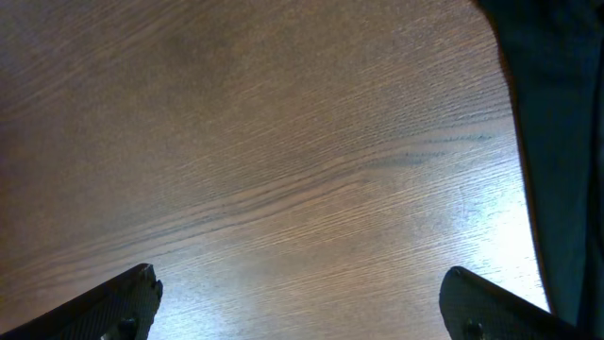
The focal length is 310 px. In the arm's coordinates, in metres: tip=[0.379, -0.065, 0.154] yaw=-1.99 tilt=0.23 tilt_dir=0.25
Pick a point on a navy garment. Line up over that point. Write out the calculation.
Navy garment: pixel (548, 29)
Where the gripper would land: (329, 163)
Offset right in the picture ≈ 0.140 m
Offset up in the picture ≈ 0.096 m
Picture right, in the arm's axes = (cos(yaw), sin(yaw)) = (cos(-1.99), sin(-1.99)) = (-0.407, -0.913)
Picture up, in the arm's axes = (-sin(yaw), cos(yaw)) = (0.913, -0.407)
Move = offset right × picture right + offset up × picture up = 0.140 × (-0.407, -0.913) + 0.096 × (0.913, -0.407) = (0.031, -0.167) m
Goal = tip + move = (0.379, -0.065) + (0.031, -0.167) = (0.410, -0.232) m
Length of the move = √(0.031² + (-0.167)²) = 0.170 m
Lined up before the move (within 0.02 m)? 0.170 ≥ 0.02, so no
